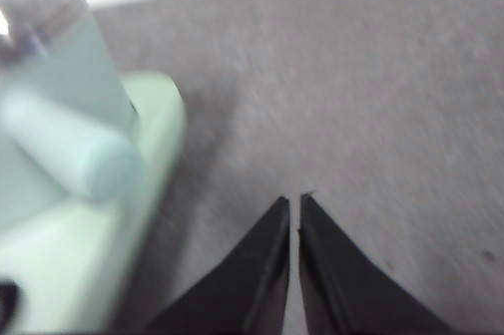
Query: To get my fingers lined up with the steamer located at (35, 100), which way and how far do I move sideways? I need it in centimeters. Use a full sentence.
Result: The lateral shift required before the jaws line up with the steamer located at (35, 100) is 13.2 cm left.
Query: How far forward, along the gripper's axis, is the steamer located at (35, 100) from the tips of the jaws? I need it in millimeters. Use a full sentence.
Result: The fingertips would draw level with the steamer located at (35, 100) after a forward move of 112 mm.
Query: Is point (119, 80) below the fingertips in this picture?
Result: No.
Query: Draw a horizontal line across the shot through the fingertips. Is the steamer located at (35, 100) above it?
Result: Yes.
